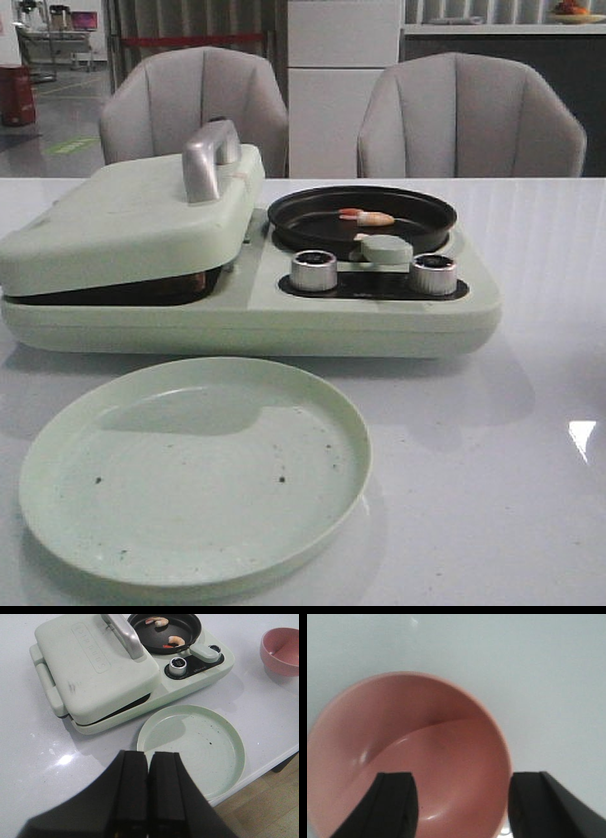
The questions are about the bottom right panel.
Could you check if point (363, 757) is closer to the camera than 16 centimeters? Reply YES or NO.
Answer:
NO.
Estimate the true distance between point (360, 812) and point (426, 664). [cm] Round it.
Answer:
Around 19 centimeters.
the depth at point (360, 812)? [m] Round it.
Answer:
Around 0.09 meters.
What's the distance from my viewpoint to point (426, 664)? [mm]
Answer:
Around 262 millimeters.
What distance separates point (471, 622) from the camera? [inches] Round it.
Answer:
Around 10 inches.
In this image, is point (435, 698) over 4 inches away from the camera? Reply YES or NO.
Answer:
YES.
